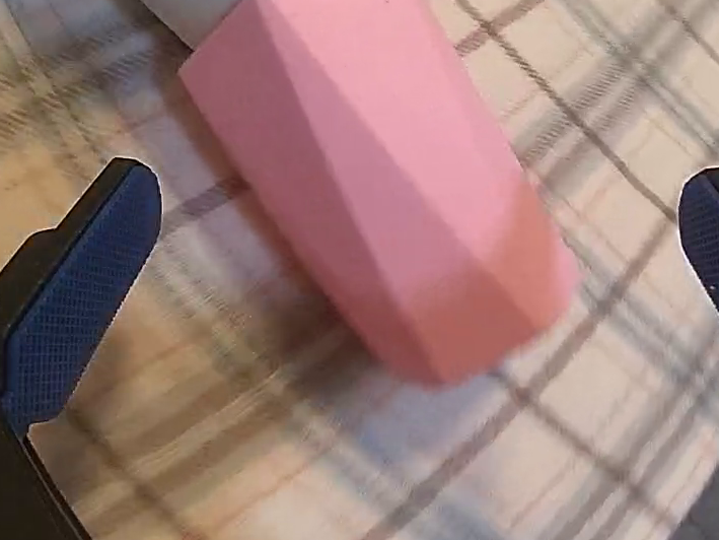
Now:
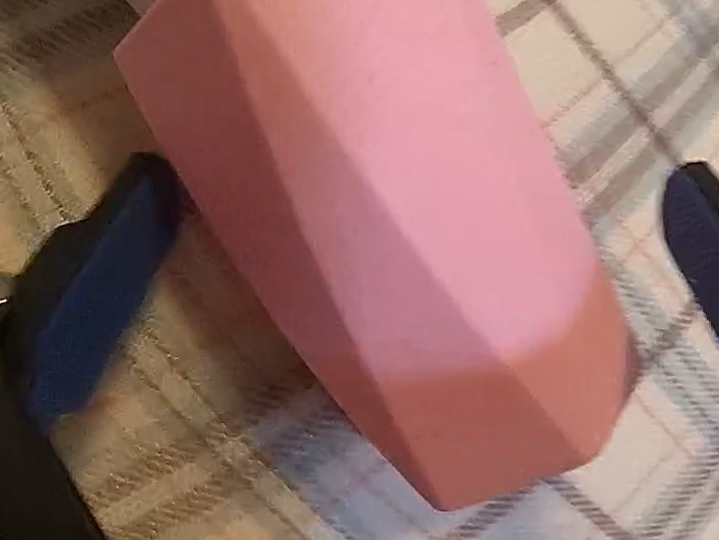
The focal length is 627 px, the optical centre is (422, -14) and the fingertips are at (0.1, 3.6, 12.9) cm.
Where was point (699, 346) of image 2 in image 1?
[646, 299]
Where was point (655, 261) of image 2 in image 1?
[598, 229]
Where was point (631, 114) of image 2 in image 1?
[565, 115]
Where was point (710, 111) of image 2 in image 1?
[636, 112]
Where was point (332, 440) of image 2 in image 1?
[349, 372]
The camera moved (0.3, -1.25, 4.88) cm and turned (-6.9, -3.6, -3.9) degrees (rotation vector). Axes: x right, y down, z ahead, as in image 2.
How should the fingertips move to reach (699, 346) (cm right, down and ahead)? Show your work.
Same point in image 1: (646, 299)
Lens distortion: too large to triangulate
Estimated depth ~ 14.4 cm
Right of the camera ~ 7.9 cm
Down from the camera ~ 10.2 cm
Offset = (right, down, depth) - fingertips = (7.9, 10.2, 14.4) - (0.1, 3.6, 12.9) = (7.8, 6.6, 1.5) cm
Between the fingers? no
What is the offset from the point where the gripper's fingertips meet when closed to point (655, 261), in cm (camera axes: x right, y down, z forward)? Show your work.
Same point in image 1: (598, 229)
Lens distortion: too large to triangulate
Estimated depth ~ 15.2 cm
Right of the camera ~ 6.4 cm
Down from the camera ~ 7.6 cm
Offset = (right, down, depth) - fingertips = (6.4, 7.6, 15.2) - (0.1, 3.6, 12.9) = (6.3, 4.0, 2.3) cm
Between the fingers? no
